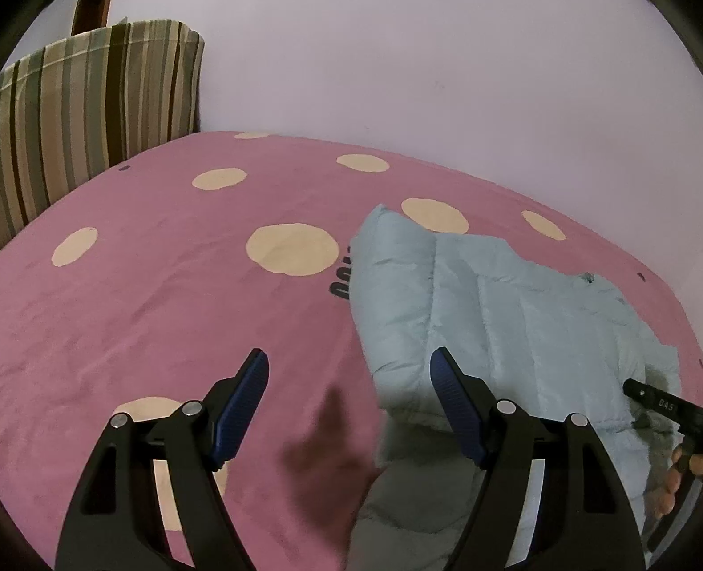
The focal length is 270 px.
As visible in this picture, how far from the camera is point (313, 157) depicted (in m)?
0.548

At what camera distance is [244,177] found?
44.6 cm

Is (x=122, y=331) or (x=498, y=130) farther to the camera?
(x=498, y=130)

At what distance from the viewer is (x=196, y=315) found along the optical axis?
219 millimetres

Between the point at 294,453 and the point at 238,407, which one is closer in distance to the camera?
the point at 238,407

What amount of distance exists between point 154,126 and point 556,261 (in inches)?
43.13

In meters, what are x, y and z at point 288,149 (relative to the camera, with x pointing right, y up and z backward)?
(-0.147, 0.323, -0.585)

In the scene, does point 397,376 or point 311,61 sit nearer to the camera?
point 397,376

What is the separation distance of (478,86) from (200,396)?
2.410 ft

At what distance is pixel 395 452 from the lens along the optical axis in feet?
0.473

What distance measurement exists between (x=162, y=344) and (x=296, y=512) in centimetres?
16.7

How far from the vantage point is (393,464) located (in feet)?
0.458

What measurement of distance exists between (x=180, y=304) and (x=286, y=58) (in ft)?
2.378

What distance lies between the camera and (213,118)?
0.733 meters

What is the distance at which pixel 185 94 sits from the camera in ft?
2.090

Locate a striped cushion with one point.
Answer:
(83, 120)

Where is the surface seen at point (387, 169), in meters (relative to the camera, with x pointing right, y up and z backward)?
(0.074, 0.240, -0.533)

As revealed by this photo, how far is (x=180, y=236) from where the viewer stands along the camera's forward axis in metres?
0.301

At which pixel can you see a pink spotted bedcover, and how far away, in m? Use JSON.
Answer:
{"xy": [150, 298], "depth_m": 0.221}
